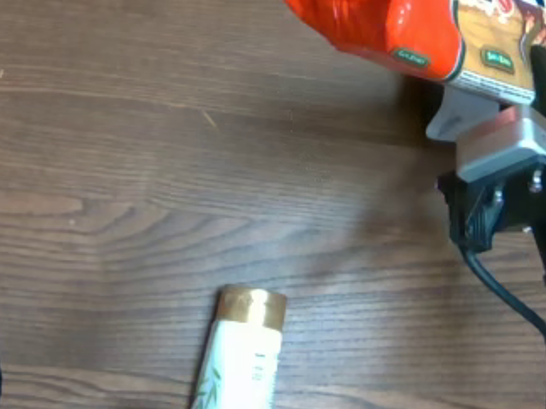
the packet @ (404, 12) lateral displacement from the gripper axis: 0.058 metres to the right.
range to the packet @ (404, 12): 0.262 metres.
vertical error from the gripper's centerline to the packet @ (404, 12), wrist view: 0.023 metres up.
